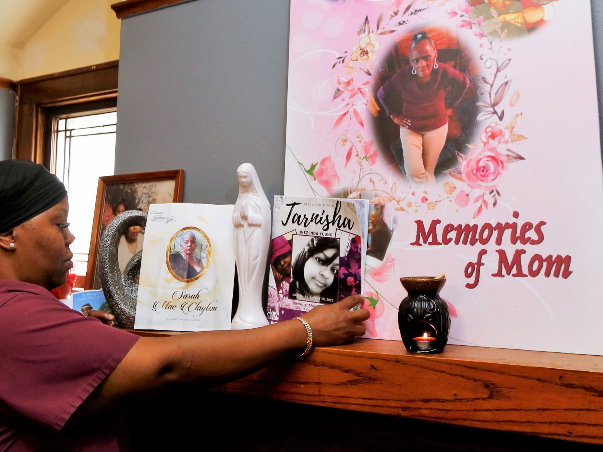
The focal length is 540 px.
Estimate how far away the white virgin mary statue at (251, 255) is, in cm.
122.2
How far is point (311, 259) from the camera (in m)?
1.212
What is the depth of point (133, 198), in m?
1.561
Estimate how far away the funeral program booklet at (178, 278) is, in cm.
131.4
